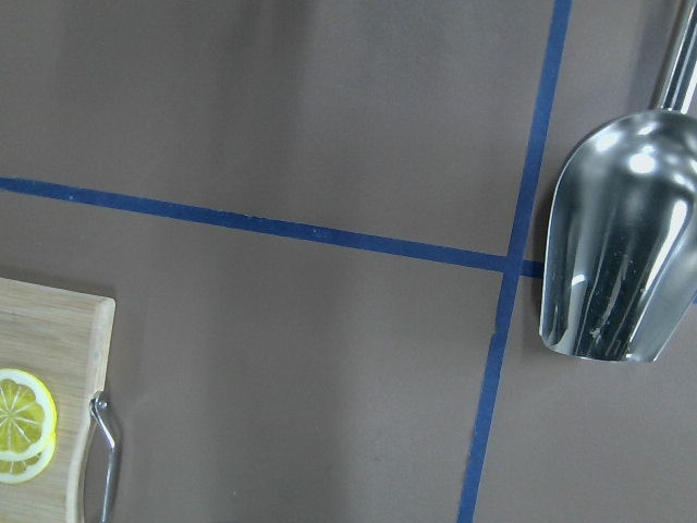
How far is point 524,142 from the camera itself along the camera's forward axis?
313mm

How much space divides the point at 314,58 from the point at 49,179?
0.627 ft

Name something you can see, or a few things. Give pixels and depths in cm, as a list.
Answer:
- metal scoop [615, 233]: 29.6 cm

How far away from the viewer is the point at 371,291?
0.33 m

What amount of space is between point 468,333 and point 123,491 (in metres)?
0.26

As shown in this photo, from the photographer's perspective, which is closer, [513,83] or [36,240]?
[513,83]

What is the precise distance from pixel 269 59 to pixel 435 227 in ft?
0.49

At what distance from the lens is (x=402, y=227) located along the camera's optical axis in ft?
1.05

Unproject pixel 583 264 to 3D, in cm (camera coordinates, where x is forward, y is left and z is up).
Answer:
(30.3, -14.1, -0.3)

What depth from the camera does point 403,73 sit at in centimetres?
31.5

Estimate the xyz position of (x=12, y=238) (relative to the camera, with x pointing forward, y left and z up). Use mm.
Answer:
(336, 225, 15)

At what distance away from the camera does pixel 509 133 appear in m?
0.31

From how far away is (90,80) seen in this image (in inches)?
12.83

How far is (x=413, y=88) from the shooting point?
1.033 ft

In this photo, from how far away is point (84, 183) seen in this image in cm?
33.1

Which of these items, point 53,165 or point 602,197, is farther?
point 53,165

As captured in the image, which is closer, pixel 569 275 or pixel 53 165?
pixel 569 275

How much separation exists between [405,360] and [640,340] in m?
0.14
